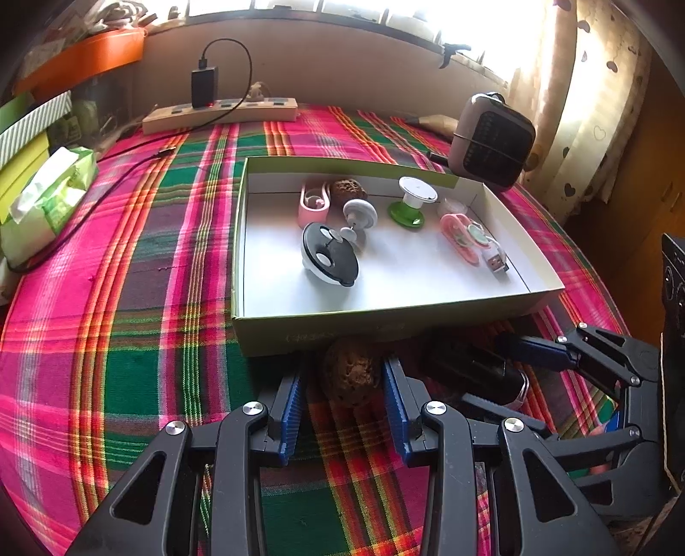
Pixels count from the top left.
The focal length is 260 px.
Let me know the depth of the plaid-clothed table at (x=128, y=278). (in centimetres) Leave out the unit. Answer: 13.2
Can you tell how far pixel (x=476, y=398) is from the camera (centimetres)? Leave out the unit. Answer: 11.1
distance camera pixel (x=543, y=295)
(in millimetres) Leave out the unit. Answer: 153
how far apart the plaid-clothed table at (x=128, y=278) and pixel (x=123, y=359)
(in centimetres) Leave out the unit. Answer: 5.8
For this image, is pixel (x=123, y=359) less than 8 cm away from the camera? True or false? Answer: False
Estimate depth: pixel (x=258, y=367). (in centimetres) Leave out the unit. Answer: 12.2
